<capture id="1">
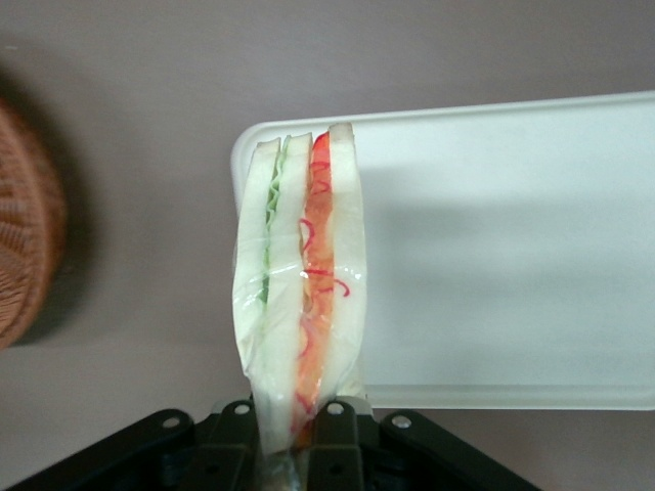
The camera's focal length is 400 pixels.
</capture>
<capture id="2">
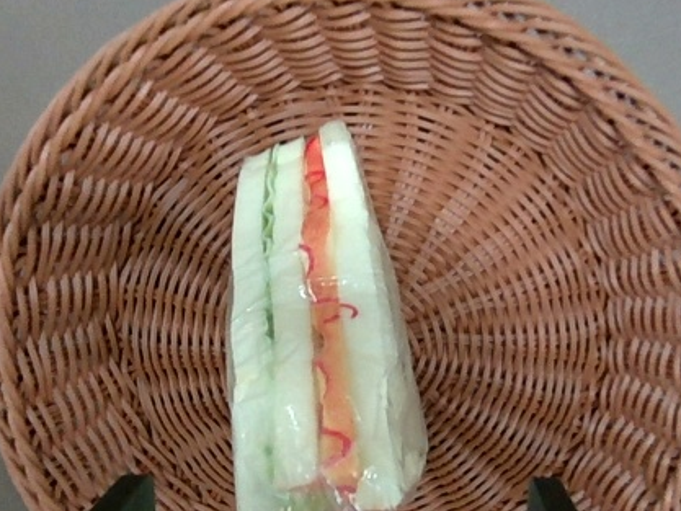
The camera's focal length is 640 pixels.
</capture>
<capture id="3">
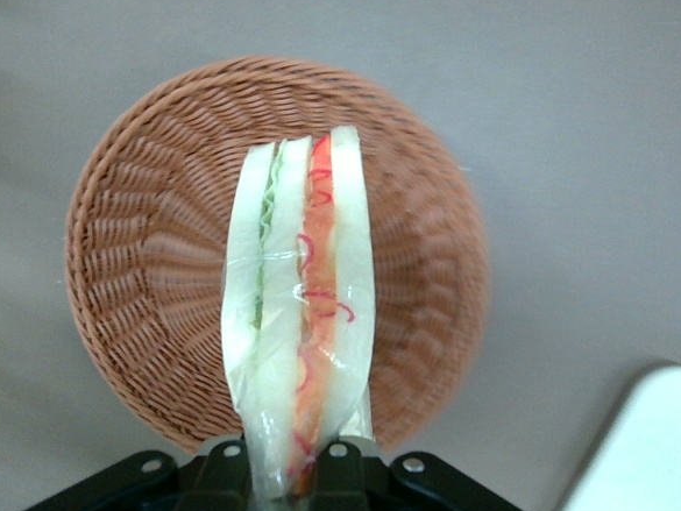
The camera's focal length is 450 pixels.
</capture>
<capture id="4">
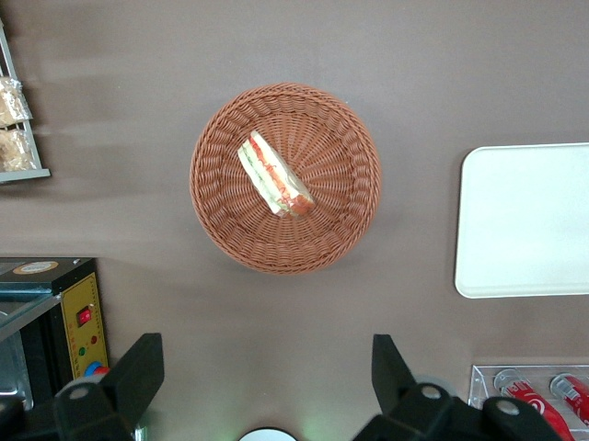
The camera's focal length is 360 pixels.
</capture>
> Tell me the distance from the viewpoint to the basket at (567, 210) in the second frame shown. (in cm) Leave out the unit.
26.5
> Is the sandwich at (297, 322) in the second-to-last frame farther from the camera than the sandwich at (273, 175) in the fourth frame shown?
No
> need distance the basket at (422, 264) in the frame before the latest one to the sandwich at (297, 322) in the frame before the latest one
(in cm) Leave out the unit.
21.2
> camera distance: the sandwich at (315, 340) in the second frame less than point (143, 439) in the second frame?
Yes
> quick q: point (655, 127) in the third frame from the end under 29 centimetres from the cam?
Yes
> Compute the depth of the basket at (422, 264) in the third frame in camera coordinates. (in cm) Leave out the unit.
33.2
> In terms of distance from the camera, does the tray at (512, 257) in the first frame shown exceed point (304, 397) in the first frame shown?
Yes
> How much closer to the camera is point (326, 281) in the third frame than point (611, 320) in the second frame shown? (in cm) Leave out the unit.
12.7
